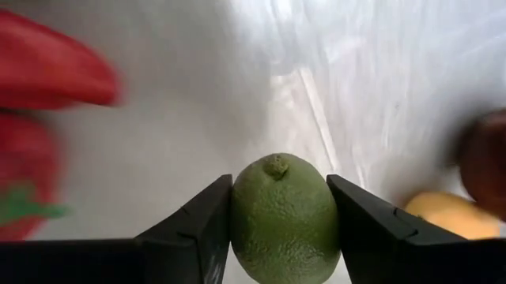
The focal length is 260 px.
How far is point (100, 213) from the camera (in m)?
0.17
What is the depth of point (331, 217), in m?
0.08
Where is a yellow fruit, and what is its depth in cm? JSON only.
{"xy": [448, 211], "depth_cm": 19.1}
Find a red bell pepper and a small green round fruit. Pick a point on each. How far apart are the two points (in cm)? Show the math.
Red bell pepper: pixel (55, 74), depth ≈ 9.7 cm
Small green round fruit: pixel (283, 216), depth ≈ 7.9 cm
Gap in the image plane ≈ 9.9 cm
Depth gap = 9.7 - 7.9 = 1.8 cm
Total distance = √(gap in the image plane² + depth gap²) = √(9.9² + 1.8²) = 10.1 cm
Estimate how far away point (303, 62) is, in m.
0.15
